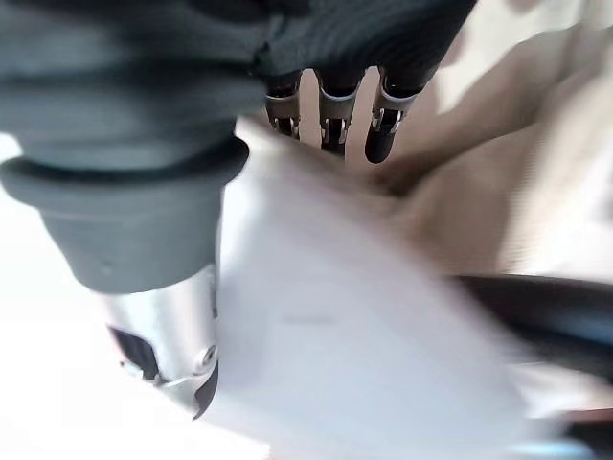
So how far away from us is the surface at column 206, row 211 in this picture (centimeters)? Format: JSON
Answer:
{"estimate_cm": 6.7}
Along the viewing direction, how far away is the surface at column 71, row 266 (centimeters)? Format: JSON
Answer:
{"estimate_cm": 7.2}
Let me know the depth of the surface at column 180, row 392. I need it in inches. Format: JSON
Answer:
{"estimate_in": 3.5}
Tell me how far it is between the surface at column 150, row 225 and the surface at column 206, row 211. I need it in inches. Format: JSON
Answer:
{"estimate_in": 0.5}
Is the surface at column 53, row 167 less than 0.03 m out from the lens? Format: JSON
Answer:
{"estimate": false}
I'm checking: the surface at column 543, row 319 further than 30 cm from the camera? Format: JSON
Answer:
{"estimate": false}
